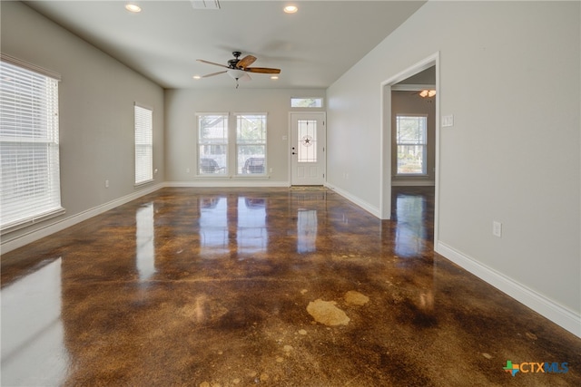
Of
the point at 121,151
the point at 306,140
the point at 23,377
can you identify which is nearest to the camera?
the point at 23,377

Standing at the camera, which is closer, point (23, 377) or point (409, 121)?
point (23, 377)

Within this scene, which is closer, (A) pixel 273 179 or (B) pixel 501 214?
(B) pixel 501 214

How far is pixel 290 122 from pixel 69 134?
5649 millimetres

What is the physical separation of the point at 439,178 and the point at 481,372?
2136 millimetres

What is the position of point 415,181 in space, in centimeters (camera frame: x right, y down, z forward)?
(369, -35, 929)

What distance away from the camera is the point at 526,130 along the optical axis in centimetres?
216

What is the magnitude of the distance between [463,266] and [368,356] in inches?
67.9

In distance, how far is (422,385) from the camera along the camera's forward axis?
142cm

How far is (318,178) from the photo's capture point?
9.19 meters

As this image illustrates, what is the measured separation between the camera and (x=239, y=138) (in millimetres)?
9000

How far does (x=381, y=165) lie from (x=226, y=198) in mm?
3529

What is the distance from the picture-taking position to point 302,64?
630 cm

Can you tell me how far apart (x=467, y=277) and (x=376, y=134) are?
9.63 feet

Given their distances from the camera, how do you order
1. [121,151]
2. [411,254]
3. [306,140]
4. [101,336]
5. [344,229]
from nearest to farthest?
[101,336]
[411,254]
[344,229]
[121,151]
[306,140]

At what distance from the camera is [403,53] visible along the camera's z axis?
4094mm

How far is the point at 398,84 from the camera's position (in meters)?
5.79

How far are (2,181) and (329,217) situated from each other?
406cm

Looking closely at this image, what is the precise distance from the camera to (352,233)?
13.3ft

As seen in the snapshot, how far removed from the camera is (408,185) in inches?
364

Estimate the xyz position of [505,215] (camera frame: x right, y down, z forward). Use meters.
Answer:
(1.63, 0.17, 2.38)

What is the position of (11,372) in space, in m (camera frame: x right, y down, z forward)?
(-1.31, 0.85, 1.48)

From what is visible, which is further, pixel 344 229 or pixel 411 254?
pixel 344 229
